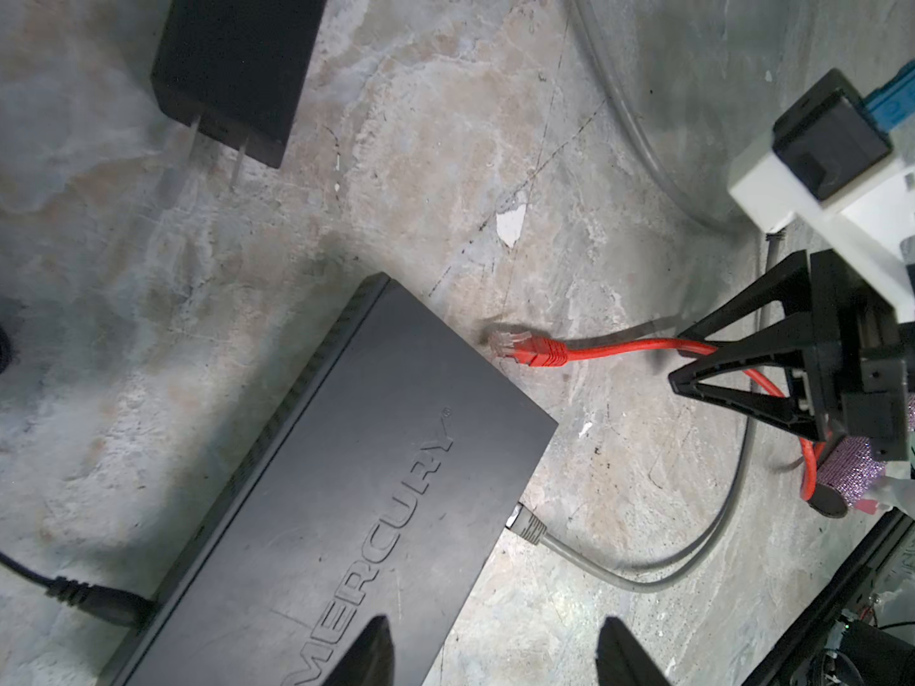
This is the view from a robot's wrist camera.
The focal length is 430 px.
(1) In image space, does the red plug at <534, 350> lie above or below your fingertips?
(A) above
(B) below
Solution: A
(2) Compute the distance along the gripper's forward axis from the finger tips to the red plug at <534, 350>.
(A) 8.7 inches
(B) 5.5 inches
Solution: B
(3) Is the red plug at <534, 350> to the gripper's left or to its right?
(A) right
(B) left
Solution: A
